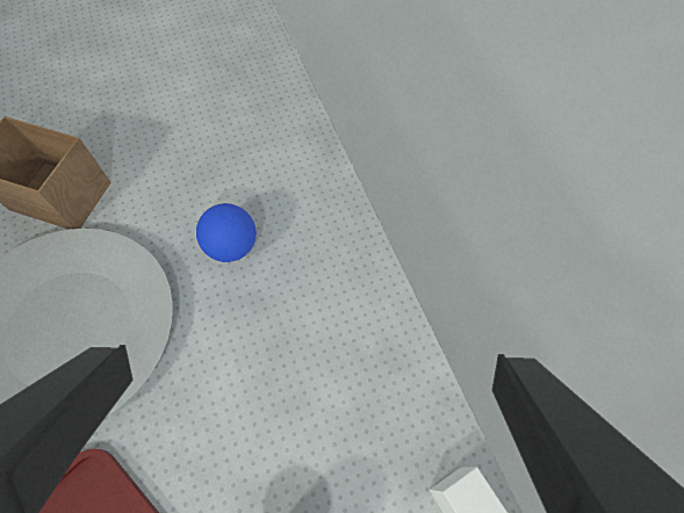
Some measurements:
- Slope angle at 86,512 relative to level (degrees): 0
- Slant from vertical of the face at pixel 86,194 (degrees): 0
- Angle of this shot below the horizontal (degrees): 63
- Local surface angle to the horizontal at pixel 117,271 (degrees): 20
